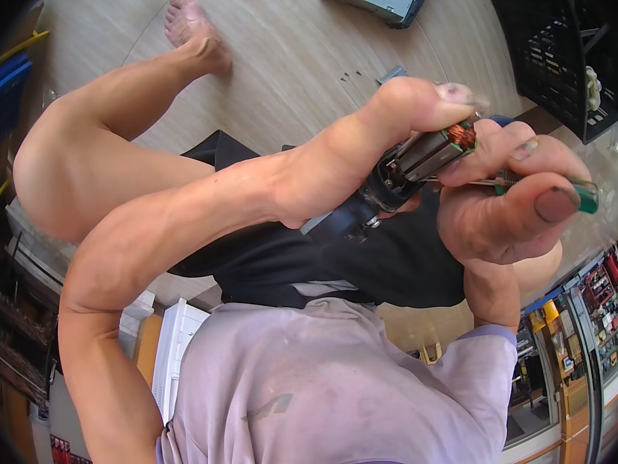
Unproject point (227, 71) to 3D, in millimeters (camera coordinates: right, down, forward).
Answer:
(-176, -347, 404)

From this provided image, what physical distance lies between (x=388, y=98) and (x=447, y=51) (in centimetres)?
56.2

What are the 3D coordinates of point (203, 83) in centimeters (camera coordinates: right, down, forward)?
(-24.1, -34.1, 42.5)

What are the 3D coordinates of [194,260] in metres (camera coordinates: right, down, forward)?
(-0.149, 0.037, 0.281)

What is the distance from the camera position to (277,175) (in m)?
0.12

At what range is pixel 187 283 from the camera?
42.90 inches

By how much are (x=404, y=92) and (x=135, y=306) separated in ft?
4.65

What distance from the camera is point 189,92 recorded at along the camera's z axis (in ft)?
1.42

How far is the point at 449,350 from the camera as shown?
255 mm

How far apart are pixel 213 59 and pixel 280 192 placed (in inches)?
16.19

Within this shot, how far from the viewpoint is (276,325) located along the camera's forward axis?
0.882ft

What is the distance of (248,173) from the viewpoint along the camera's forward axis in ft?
0.42

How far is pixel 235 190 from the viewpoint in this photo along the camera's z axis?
0.419ft

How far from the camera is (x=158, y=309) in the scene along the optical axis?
1130 millimetres

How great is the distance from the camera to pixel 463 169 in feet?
0.31
